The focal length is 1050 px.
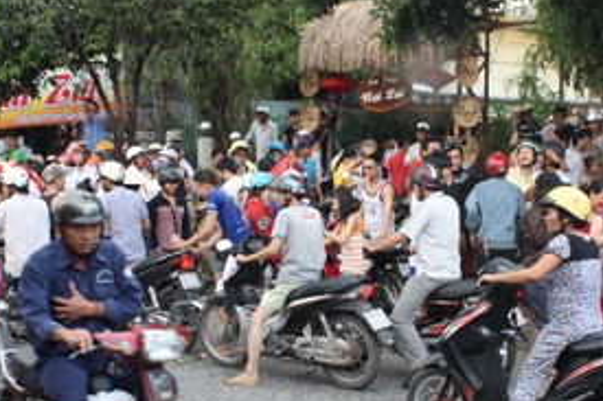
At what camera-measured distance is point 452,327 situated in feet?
21.0

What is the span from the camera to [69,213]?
496 cm

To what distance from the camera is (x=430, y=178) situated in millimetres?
8264

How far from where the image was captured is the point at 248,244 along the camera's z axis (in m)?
9.23

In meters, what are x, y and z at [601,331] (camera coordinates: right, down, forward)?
(1.72, 0.75, 5.93)

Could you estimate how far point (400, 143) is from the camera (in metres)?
19.4

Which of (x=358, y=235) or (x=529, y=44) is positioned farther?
(x=529, y=44)

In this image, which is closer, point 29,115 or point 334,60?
point 334,60

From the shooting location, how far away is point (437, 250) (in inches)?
318

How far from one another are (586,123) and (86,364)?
10.5 metres

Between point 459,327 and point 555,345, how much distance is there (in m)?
0.66

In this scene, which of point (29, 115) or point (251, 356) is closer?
point (251, 356)

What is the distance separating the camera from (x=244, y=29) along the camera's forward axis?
17.7m

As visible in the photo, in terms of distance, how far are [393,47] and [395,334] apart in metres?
6.62

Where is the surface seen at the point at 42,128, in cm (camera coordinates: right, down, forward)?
(-650, -181, 2653)

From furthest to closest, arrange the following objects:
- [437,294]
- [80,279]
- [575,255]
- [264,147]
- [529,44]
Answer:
[529,44] > [264,147] > [437,294] > [575,255] > [80,279]

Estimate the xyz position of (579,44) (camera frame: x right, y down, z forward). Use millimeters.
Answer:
(3745, -2087, 14144)

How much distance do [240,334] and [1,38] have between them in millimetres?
10896

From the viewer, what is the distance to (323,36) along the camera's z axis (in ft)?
60.2

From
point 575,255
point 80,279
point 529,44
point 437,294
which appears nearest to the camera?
point 80,279

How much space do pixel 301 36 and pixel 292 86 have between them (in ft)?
8.46

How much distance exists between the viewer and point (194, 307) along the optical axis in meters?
9.66

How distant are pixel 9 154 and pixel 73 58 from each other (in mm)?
2150
